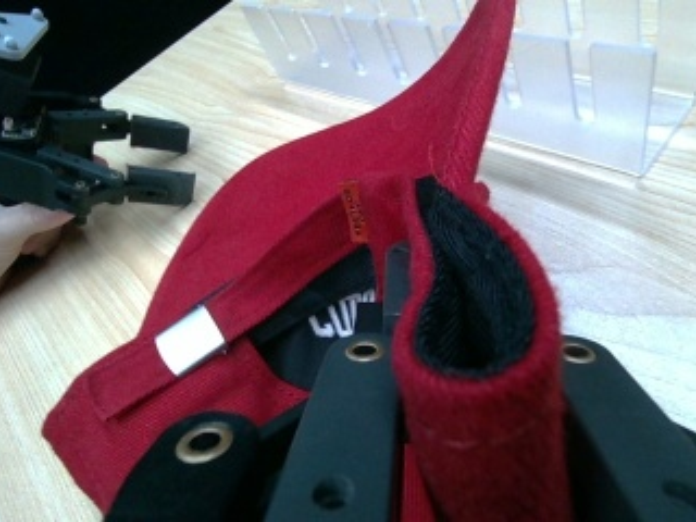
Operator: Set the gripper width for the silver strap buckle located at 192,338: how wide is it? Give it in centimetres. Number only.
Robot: 2.9
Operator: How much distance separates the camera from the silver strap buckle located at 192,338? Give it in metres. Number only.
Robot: 0.214
